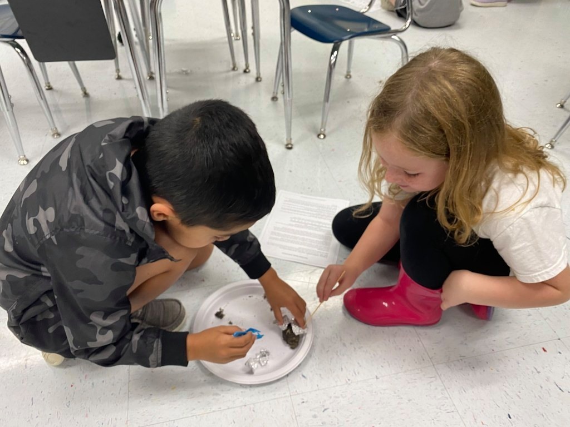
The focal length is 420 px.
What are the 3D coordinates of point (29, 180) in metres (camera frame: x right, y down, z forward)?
(-0.43, -0.06, 0.71)

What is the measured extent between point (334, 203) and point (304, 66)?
38.4 inches

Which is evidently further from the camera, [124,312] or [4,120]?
[4,120]

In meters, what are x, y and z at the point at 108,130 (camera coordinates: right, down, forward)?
(-0.27, -0.13, 0.66)

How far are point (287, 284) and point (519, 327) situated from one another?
1.84 feet

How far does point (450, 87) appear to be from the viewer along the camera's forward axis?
0.64m

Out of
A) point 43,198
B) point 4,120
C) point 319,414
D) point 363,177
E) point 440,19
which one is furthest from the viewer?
point 440,19

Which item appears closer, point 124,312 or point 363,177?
point 124,312

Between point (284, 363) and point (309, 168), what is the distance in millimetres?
723

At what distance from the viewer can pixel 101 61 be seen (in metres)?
2.03

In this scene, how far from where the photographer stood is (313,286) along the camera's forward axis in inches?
43.2

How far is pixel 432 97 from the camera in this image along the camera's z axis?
2.12ft

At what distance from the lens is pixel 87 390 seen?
2.97 feet

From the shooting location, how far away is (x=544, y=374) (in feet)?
3.03

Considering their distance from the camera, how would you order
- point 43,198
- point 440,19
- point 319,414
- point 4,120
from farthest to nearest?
1. point 440,19
2. point 4,120
3. point 319,414
4. point 43,198

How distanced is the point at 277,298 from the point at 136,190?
46cm

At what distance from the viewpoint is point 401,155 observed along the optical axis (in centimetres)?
71

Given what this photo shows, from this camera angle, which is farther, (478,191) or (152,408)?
(152,408)

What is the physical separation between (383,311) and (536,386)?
0.35m

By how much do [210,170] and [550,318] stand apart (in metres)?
0.91

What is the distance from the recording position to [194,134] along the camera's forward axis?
1.93ft

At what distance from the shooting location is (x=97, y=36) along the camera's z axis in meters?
1.19

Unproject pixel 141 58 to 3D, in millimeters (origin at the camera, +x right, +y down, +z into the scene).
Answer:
(-674, -731, 1985)
